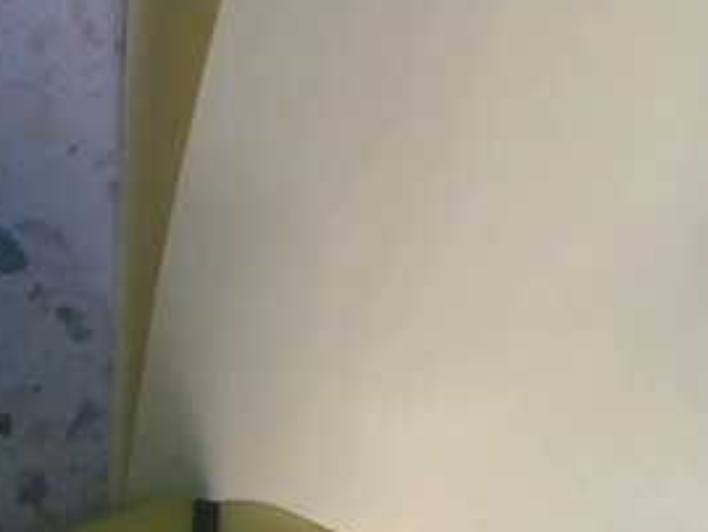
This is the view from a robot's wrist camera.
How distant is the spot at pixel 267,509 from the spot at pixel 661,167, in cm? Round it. 6 centimetres
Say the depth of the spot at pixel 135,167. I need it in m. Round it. 0.08 metres
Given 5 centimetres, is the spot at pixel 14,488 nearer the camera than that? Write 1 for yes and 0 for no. 0
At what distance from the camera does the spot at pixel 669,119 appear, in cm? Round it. 12 centimetres
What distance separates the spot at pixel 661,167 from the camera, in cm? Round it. 12 centimetres
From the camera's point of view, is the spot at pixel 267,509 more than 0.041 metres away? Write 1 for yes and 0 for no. 1
